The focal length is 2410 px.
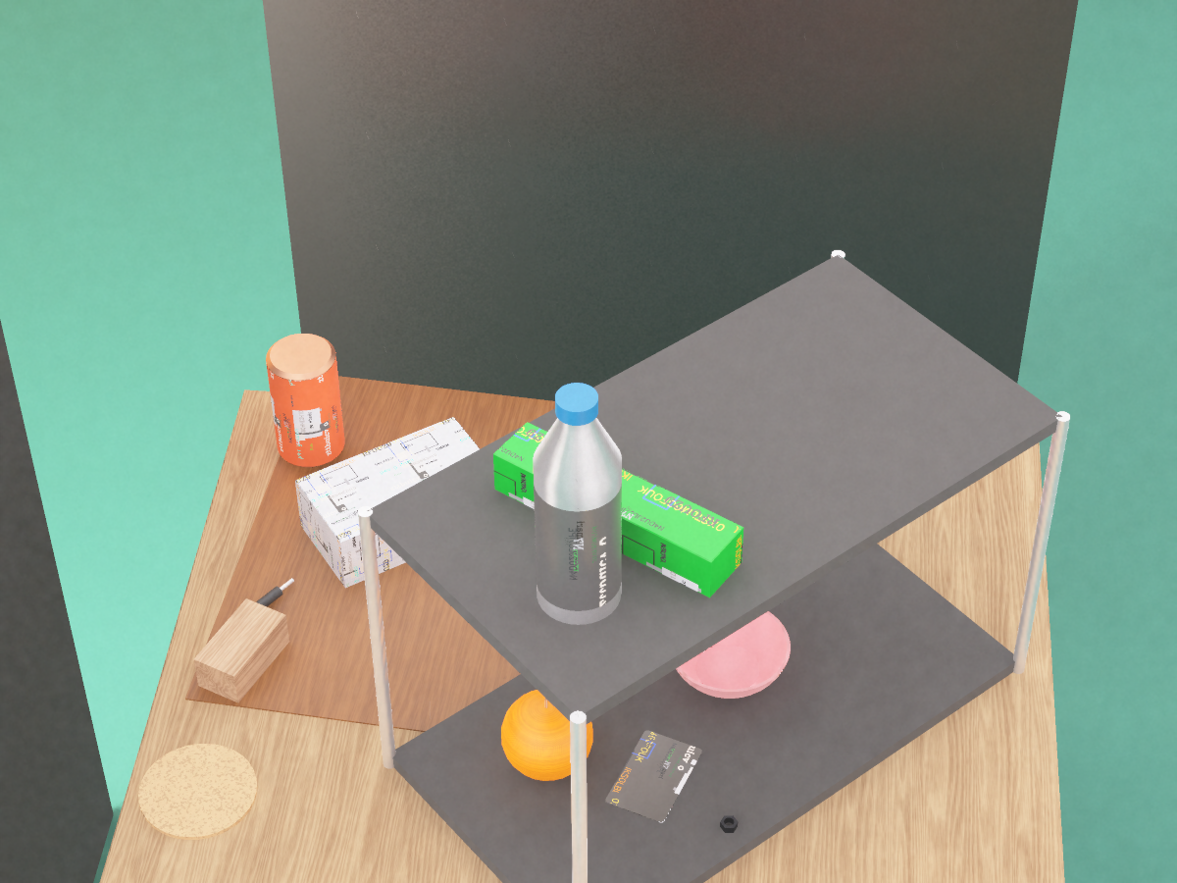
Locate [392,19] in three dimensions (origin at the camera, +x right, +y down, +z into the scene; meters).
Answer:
(-0.198, -0.428, 2.446)

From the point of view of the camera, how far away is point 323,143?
2.564 m

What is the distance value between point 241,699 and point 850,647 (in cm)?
54.3

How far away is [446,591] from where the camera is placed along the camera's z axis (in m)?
1.805

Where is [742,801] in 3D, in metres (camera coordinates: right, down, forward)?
(0.130, 0.303, 2.029)

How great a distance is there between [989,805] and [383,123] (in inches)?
38.74

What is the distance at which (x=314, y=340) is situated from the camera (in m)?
2.290

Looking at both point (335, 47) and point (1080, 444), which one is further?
point (1080, 444)

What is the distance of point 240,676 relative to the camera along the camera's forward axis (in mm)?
2112

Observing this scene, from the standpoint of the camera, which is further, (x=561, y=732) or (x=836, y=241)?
(x=836, y=241)

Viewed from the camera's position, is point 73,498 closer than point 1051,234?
Yes

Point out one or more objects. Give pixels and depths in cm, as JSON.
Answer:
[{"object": "block", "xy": [241, 650], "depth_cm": 212.2}, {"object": "plug", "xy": [274, 594], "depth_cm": 220.7}]

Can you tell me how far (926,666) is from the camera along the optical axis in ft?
7.009

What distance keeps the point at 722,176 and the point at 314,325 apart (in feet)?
1.696

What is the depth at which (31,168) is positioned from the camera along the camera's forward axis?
12.809 feet

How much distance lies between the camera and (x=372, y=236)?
264.6cm

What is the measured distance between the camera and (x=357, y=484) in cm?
223.5

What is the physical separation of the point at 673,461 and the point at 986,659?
413mm
